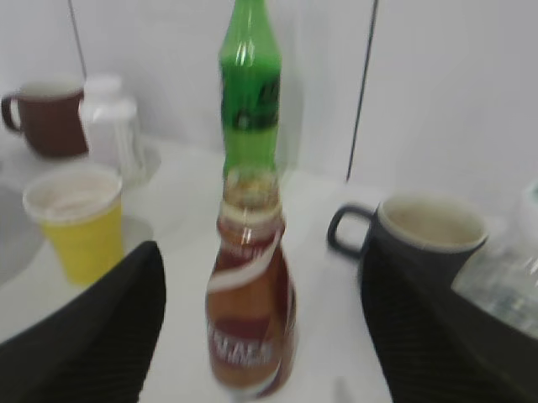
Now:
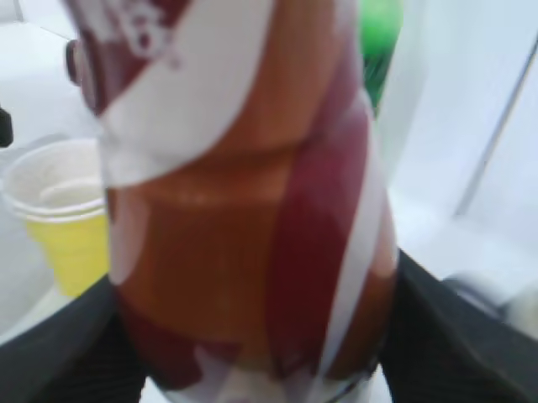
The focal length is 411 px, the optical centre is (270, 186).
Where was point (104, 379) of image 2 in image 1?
on the gripper
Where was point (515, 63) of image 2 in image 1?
[347, 141]
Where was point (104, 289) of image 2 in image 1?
on the gripper
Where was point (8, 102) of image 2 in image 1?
out of view
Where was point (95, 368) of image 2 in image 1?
on the gripper
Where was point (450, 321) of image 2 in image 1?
on the gripper
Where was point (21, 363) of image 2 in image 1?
on the gripper
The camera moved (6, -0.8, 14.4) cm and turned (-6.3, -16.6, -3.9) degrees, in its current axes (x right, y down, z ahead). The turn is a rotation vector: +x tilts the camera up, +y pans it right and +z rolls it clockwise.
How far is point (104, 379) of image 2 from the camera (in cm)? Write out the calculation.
Same point in image 1: it moves with the camera, so can't triangulate
Depth ≈ 7.9 cm
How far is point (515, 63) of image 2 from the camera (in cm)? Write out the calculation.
Same point in image 1: (347, 141)
Lens distortion: small
Corrected for the turn = (347, 141) rotated by (6.3, 16.6, 3.9) degrees = (489, 97)
Shift in y = 97 - 63 = 34 px
Pixels from centre = 97 - 186 = -89 px
Depth = (focal length × move down - pixels from centre × move ahead) / shift = (411 × (-0.8) - (-89) × 14.4) / 34 = (-328.8 - (-1281.6)) / 34 = 952.8 / 34 = 28.0 cm
